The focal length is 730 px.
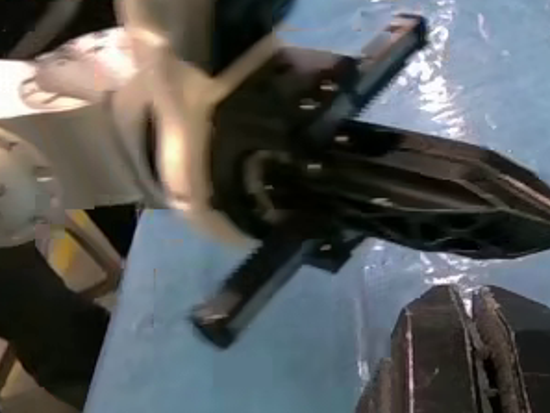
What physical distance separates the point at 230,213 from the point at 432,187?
6.5 cm

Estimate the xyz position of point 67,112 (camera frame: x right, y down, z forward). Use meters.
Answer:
(-0.063, -0.029, 0.239)

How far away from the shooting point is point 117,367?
0.34 m

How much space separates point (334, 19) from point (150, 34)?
406 mm

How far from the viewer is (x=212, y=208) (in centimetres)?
21.9

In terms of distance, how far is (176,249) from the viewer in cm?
39.6

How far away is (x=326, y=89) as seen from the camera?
0.21 metres

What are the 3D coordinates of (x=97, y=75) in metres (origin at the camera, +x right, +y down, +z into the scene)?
(-0.055, -0.041, 0.242)

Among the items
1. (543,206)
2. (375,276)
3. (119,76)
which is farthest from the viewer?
(375,276)

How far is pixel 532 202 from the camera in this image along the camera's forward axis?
17.0cm

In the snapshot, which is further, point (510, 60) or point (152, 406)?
point (510, 60)

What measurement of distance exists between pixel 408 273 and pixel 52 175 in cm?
13.6

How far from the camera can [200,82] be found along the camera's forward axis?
0.670 ft

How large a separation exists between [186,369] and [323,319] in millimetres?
64

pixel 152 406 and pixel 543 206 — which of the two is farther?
pixel 152 406

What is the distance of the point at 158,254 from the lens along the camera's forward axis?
1.320 ft

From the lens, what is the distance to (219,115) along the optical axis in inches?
8.16

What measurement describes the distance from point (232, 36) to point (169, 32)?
0.02 m

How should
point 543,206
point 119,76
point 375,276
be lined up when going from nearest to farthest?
point 543,206 → point 119,76 → point 375,276

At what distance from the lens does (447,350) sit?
2.95 inches

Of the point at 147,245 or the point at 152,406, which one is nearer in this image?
the point at 152,406

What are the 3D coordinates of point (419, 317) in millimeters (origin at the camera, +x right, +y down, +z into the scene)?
(16, 13, 81)
